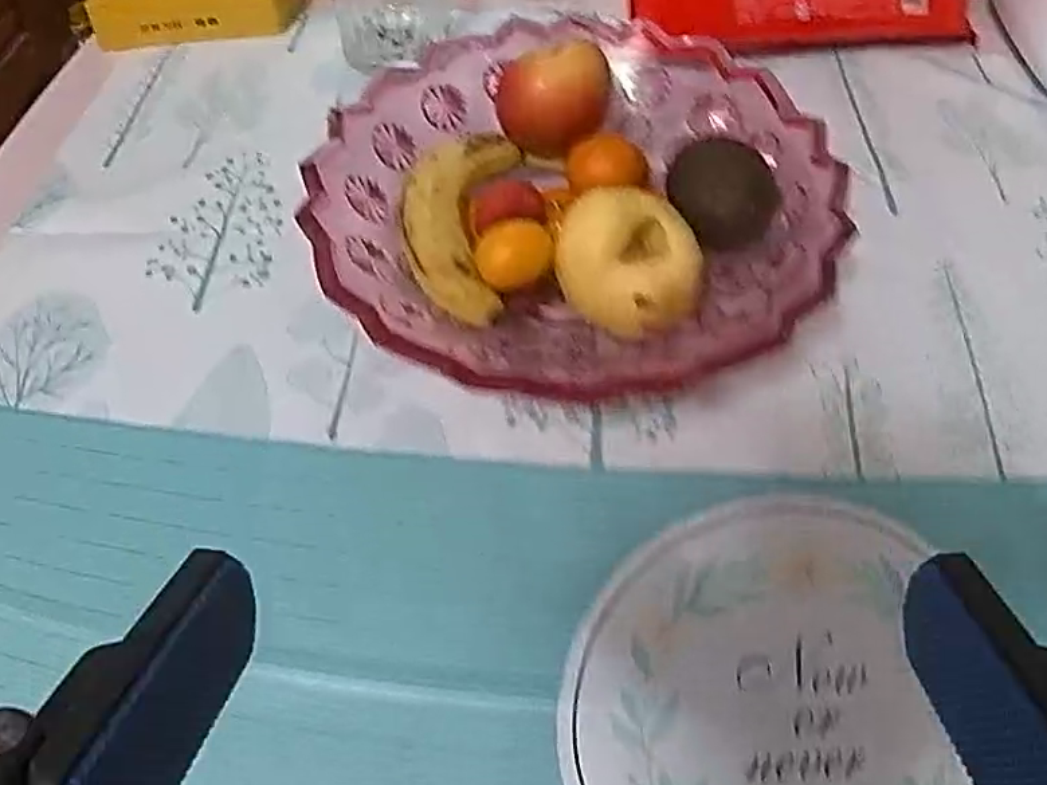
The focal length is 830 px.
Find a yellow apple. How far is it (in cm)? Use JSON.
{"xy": [626, 259], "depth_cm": 37.3}
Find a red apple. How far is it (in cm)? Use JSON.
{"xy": [549, 90], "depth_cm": 42.9}
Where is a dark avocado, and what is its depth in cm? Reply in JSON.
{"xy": [718, 193], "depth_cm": 39.4}
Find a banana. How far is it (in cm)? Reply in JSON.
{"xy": [440, 226], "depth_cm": 39.9}
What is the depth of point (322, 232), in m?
0.38
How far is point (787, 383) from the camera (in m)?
0.41
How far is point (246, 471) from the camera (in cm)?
37.4
